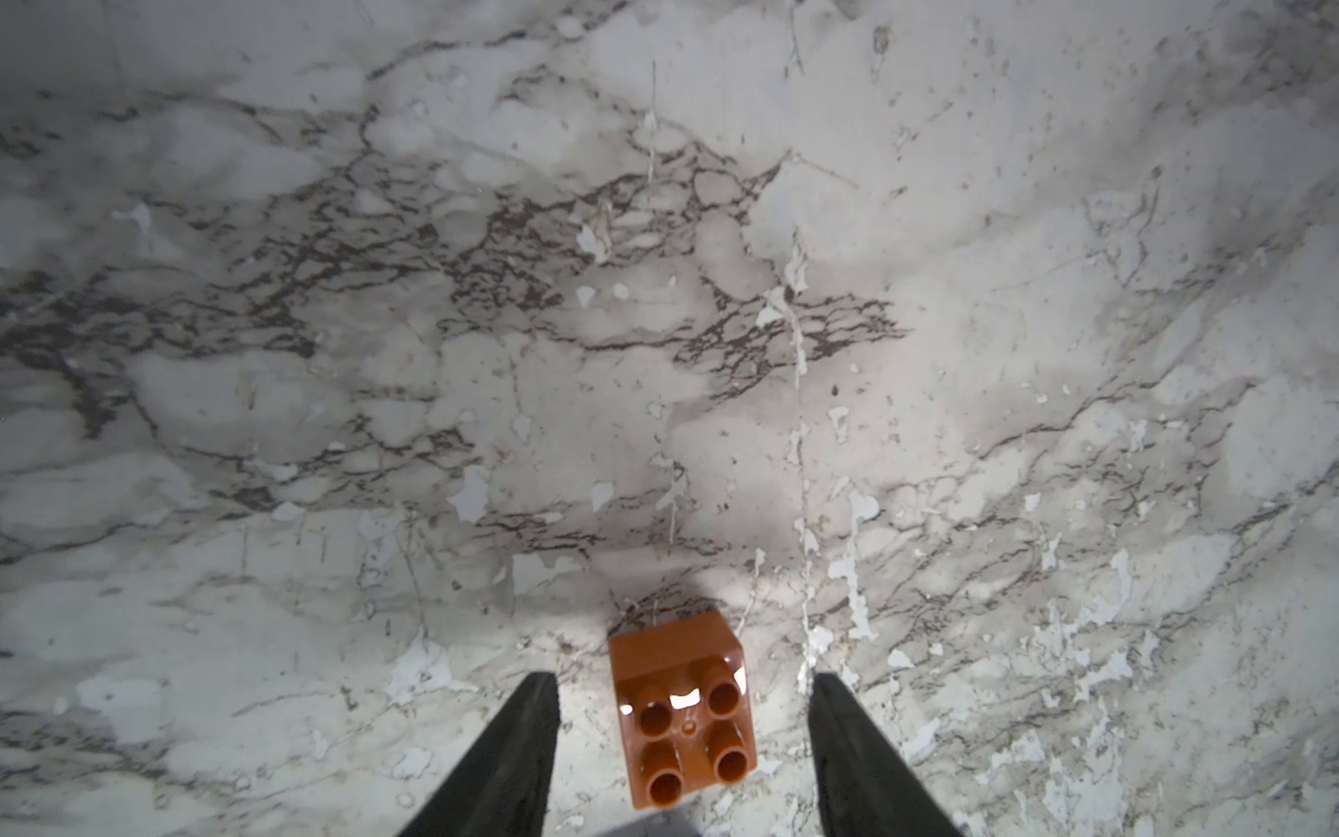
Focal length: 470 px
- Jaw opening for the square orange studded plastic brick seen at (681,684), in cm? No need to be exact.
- Approximately 3 cm.
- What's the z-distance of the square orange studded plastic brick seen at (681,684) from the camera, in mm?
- Approximately 108 mm.
